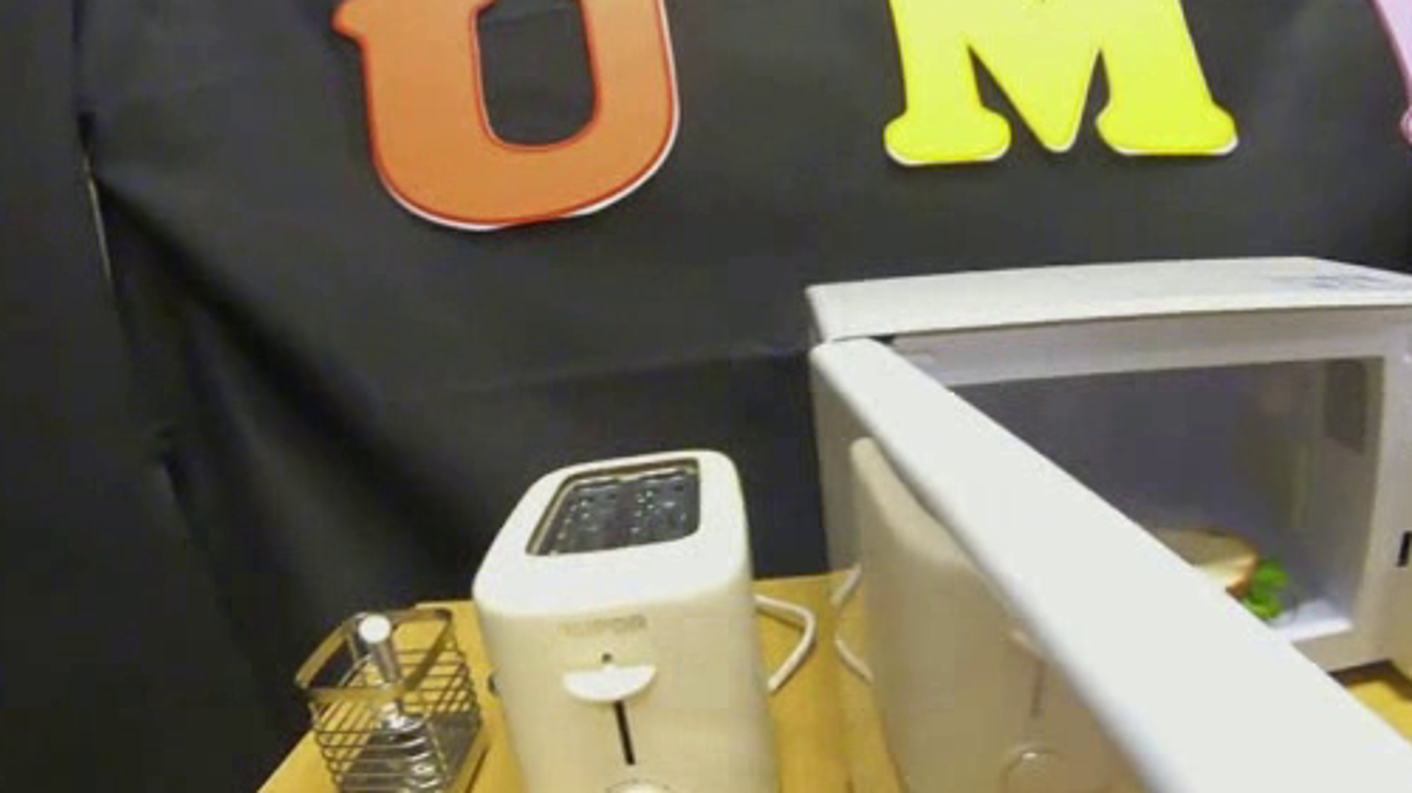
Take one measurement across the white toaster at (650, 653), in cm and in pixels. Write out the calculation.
Actual size ≈ 10.9 cm
Edges: (494, 676), (757, 639)
Apparent size = √((757 - 494)² + (676 - 639)²) = 266 px
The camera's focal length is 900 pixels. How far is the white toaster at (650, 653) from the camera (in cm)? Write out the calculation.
Depth = focal length · actual size / apparent size = 900 · 10.9 / 266 = 36.9 cm
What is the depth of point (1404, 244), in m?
0.661
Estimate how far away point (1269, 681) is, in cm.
10.3
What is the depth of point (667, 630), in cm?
34.8
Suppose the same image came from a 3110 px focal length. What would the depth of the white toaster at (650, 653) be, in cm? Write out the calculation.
Depth = focal length · actual size / apparent size = 3110 · 10.9 / 266 = 127.4 cm
